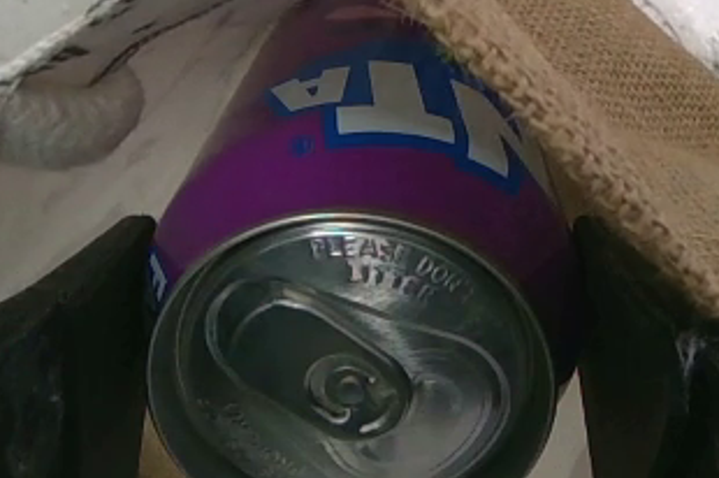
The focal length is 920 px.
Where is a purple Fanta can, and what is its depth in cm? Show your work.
Location: (365, 277)
Opposite edges: (185, 181), (555, 399)
Span in pixels = √((555 − 185)² + (399 − 181)²) = 429 px
True span ≈ 5.6 cm
Depth = focal length × true span / span in pixels = 920 × 5.6 / 429 = 12.0 cm
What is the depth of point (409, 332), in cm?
11.4
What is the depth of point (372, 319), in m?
0.11
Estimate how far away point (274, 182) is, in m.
0.11
